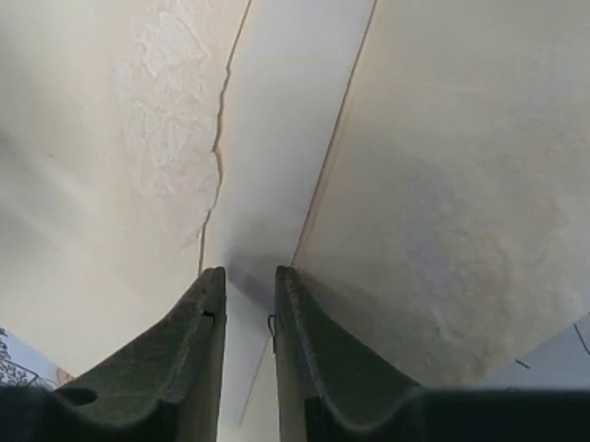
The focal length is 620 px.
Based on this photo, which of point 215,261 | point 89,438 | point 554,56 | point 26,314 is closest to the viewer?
point 89,438

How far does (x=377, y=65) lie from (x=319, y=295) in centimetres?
5.7

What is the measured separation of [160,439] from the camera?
0.049 meters

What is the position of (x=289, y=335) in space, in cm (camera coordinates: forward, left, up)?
(10.3, 0.1, -1.9)

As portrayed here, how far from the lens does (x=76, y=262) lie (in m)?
0.183

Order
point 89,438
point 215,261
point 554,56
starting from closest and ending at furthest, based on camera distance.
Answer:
1. point 89,438
2. point 554,56
3. point 215,261

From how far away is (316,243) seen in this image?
14.6 cm

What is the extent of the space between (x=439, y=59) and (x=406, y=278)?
0.048 metres

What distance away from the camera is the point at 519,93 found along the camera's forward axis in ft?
0.382

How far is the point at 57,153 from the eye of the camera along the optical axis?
0.560ft

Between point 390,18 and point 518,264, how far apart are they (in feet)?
0.182

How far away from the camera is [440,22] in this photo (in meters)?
0.118

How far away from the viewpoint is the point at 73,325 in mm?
194

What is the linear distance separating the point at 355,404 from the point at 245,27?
89 millimetres

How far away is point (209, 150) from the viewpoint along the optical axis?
5.86 inches

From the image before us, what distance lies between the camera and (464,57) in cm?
11.8

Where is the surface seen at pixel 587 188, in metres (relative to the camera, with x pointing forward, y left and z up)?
(0.118, -0.054, 0.006)

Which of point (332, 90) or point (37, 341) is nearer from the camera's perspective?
point (332, 90)

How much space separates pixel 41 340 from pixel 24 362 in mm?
16

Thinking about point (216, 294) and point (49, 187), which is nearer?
point (216, 294)

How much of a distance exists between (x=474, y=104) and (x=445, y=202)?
0.021 metres

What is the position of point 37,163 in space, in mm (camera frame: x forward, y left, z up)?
(176, 75, 17)

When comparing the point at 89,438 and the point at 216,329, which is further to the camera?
the point at 216,329
